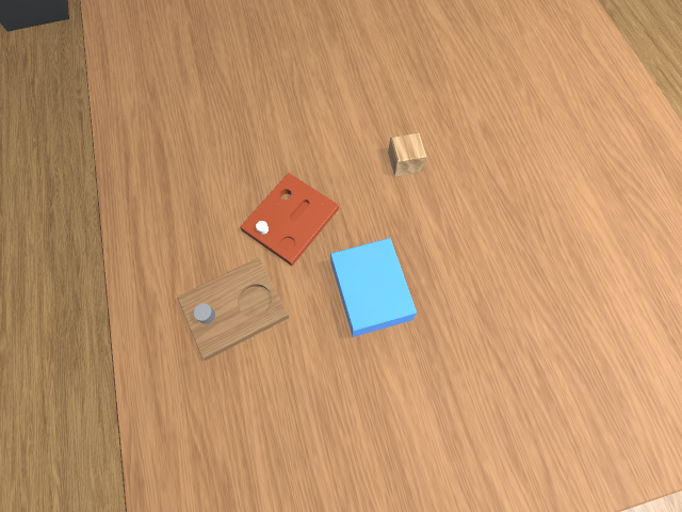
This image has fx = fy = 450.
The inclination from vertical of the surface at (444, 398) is 90 degrees.
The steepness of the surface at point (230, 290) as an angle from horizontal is 0 degrees.
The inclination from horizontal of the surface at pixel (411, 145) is 0 degrees.
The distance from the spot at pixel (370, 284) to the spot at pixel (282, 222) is 5 inches.
